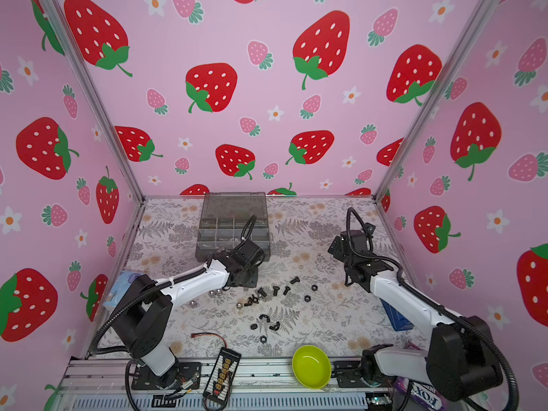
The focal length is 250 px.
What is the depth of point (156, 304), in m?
0.445
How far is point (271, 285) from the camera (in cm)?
94.1
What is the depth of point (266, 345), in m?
0.814
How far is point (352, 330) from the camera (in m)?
0.844
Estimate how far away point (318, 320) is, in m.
0.862
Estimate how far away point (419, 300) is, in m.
0.503
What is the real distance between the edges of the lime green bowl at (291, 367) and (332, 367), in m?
0.117
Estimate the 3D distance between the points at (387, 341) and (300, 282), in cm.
32.9
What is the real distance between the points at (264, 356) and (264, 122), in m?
0.838
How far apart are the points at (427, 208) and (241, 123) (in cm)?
76.9
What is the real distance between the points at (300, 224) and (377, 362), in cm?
61.0
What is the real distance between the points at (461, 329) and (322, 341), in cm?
44.2
